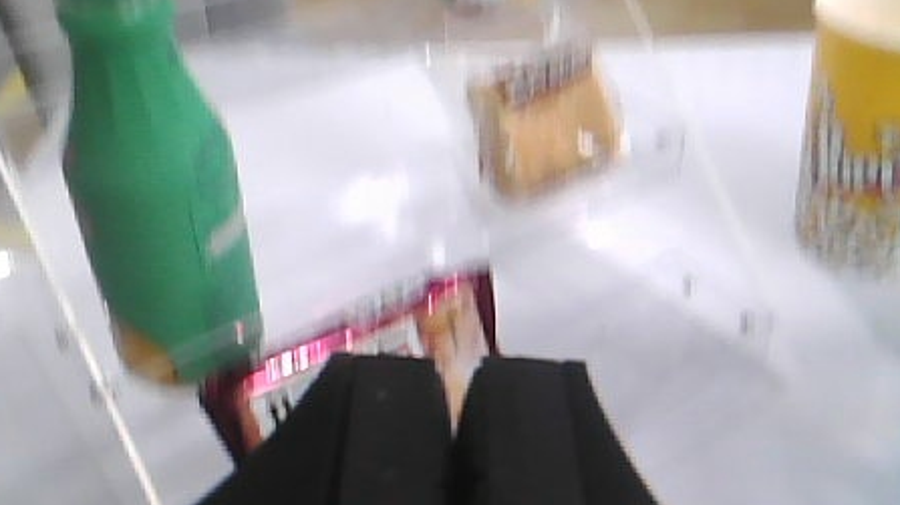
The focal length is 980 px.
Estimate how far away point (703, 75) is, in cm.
88.3
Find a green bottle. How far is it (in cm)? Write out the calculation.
Pixel: (150, 176)
Opposite edges: (65, 172), (222, 126)
Size in the image = √((222 − 65)² + (172 − 126)²) = 164 px
Actual size ≈ 6.1 cm
Depth = focal length × actual size / size in the image = 980 × 6.1 / 164 = 36.5 cm
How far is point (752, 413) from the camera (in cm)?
55.5
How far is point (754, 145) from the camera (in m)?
0.785
